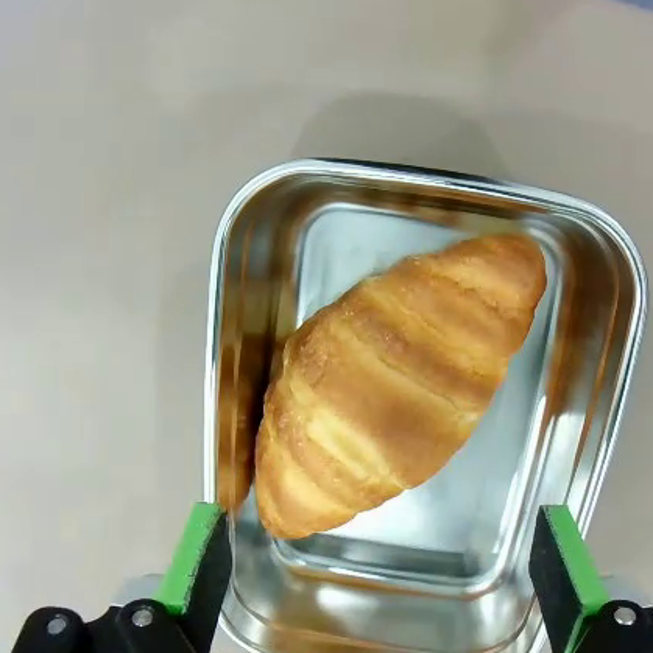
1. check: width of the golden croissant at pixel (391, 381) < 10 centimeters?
Yes
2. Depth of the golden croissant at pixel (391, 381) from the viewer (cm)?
About 17.6 centimeters
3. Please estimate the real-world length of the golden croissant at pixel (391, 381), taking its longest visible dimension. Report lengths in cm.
About 11.2 centimeters
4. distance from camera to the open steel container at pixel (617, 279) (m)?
About 0.160 meters
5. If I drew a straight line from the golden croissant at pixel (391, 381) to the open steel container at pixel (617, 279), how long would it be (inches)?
About 3.0 inches
